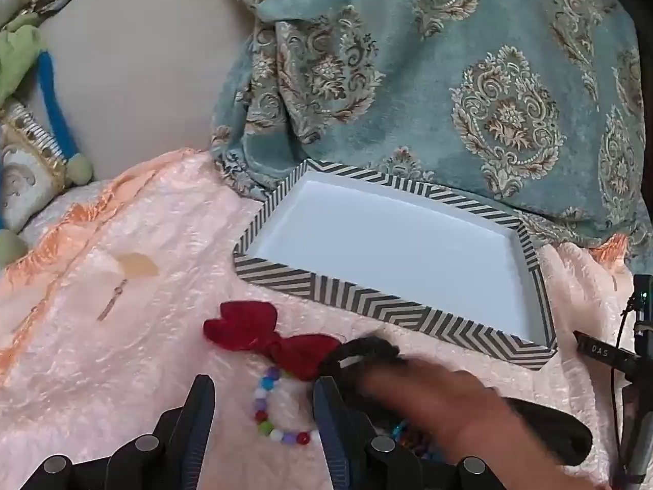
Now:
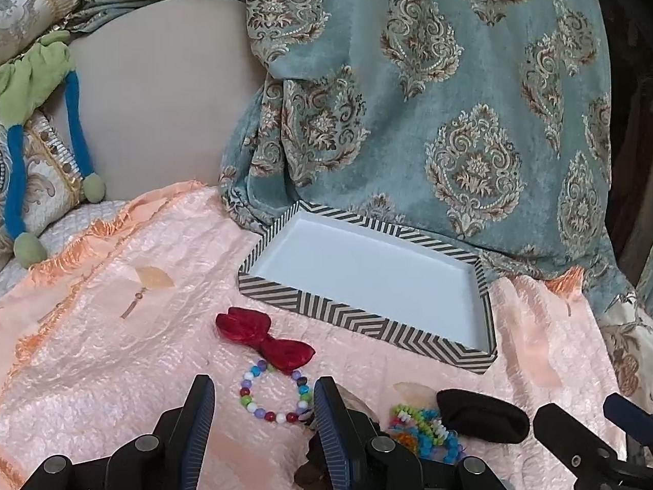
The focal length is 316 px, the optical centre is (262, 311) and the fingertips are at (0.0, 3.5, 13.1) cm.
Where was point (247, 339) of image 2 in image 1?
[247, 342]
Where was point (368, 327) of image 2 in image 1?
[403, 317]
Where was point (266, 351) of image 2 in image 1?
[274, 355]
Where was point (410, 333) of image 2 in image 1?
[457, 324]
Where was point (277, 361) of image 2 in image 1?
[290, 366]
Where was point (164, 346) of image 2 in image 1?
[139, 362]
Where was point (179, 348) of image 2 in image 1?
[157, 363]
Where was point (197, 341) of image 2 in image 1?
[181, 352]
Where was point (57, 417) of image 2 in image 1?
[24, 458]
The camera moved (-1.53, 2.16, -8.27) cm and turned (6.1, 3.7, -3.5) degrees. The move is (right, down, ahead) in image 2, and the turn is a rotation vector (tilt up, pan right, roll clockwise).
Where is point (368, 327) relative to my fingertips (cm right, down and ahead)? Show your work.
Same point in image 1: (403, 317)
Lens distortion: small
Without the rotation = (403, 317) rotated by (-6.1, -3.7, 3.5) degrees = (379, 358)
Parallax in y = 358 - 327 = 31 px
Pixels from centre = 358 - 311 = 47 px
Depth = (focal length * move down - pixels from centre * move ahead) / parallax = (316 * 2.16 - 47 * (-8.27)) / 31 = (682.56 - (-388.69)) / 31 = 1071.25 / 31 = 34.6 cm
Right of the camera ≈ 12.1 cm
Down from the camera ≈ 1.9 cm
Offset = (right, down, depth) - fingertips = (12.1, 1.9, 34.6) - (0.0, 3.5, 13.1) = (12.1, -1.6, 21.5) cm
Between the fingers? no
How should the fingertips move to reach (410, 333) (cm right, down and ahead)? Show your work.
Same point in image 1: (457, 324)
Lens distortion: large, but it mostly cancels out here
Without the rotation = (457, 324) rotated by (-6.1, -3.7, 3.5) degrees = (430, 368)
Parallax in y = 368 - 333 = 35 px
Pixels from centre = 368 - 311 = 57 px
Depth = (focal length * move down - pixels from centre * move ahead) / parallax = (316 * 2.16 - 57 * (-8.27)) / 35 = (682.56 - (-471.39)) / 35 = 1153.95 / 35 = 33.0 cm
Right of the camera ≈ 17.0 cm
Down from the camera ≈ 2.4 cm
Offset = (right, down, depth) - fingertips = (17.0, 2.4, 33.0) - (0.0, 3.5, 13.1) = (17.0, -1.1, 19.9) cm
Between the fingers? no
